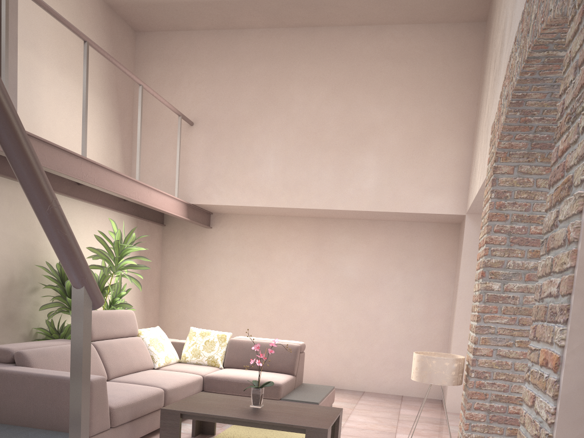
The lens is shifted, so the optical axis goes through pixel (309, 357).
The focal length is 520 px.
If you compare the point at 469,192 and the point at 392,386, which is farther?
the point at 392,386

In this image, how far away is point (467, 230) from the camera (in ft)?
18.8

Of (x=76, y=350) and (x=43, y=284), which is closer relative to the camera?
(x=76, y=350)

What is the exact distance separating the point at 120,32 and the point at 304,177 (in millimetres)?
2720

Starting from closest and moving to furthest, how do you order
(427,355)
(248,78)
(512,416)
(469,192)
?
(512,416) → (427,355) → (469,192) → (248,78)

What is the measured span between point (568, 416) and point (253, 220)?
237 inches

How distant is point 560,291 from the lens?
5.09 feet

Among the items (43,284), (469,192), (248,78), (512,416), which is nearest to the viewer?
(512,416)

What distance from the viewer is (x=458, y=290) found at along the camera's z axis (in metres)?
5.80

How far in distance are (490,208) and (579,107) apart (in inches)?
81.8

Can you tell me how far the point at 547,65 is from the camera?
2657 mm

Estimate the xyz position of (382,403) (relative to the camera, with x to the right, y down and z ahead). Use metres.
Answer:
(0.87, 0.55, 6.18)

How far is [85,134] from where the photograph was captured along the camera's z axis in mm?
4377

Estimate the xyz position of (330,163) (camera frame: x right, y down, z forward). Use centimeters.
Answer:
(24, -225, 603)

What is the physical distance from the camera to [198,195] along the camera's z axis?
639 centimetres

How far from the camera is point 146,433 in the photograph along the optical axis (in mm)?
3995

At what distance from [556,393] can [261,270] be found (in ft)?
19.1

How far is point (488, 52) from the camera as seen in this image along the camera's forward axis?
491 centimetres

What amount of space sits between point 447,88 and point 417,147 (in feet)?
2.24

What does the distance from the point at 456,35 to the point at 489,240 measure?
11.1ft

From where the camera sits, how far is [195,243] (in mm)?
7174

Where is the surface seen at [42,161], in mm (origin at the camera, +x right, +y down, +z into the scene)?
(-2028, -1489, 3927)

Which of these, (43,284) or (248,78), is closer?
(43,284)
